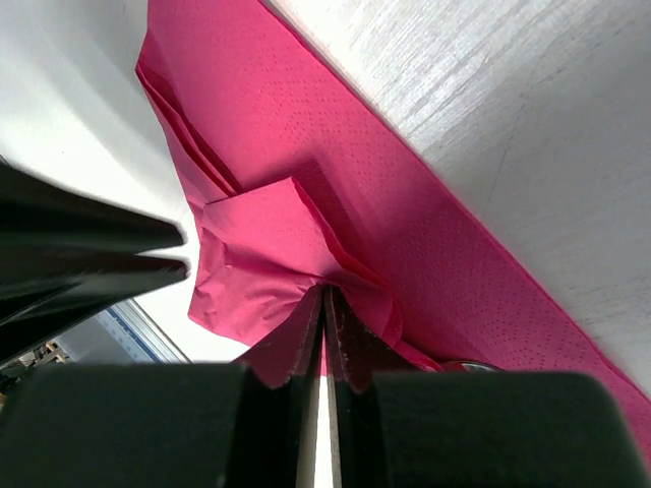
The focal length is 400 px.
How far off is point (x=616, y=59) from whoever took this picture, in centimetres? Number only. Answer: 7.4
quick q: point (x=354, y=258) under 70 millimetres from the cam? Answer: No.
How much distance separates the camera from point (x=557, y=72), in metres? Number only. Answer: 0.080
